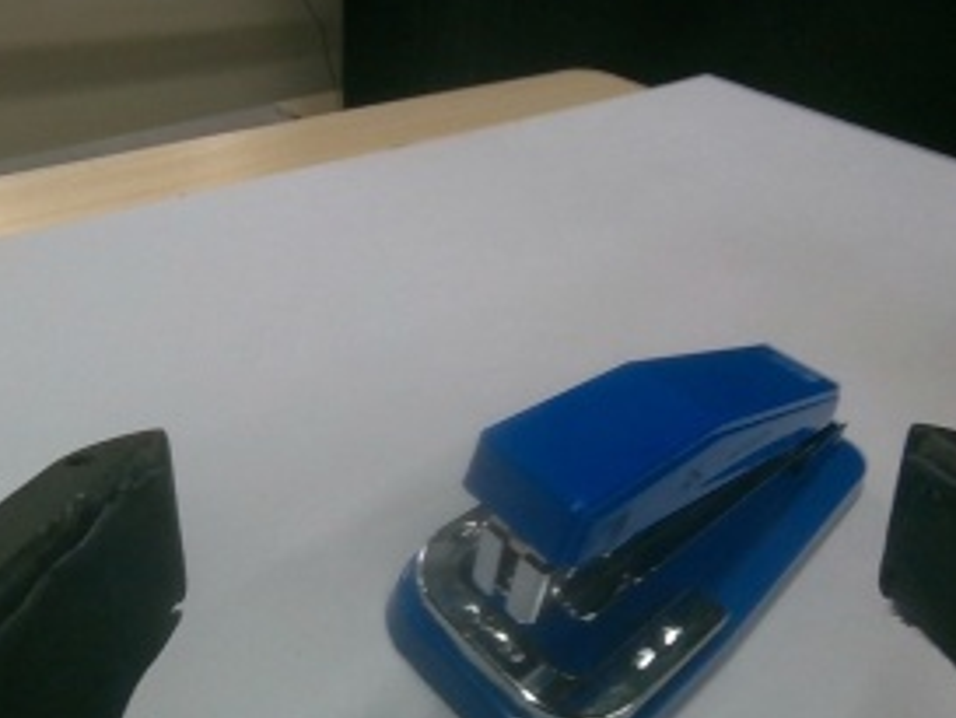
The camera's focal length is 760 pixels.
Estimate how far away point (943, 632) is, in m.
0.08
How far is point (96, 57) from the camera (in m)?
1.27
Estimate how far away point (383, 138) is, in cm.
43.3
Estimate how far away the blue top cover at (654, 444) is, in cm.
14.1
